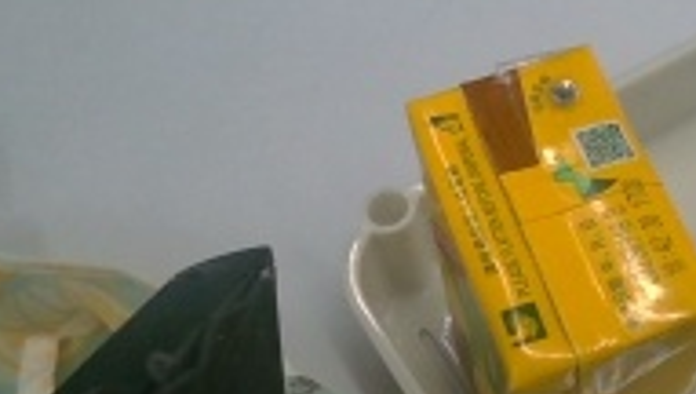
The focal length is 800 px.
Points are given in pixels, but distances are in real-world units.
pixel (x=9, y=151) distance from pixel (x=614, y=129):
25.7 cm
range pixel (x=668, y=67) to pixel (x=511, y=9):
9.2 cm
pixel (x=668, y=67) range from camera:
24.6 cm
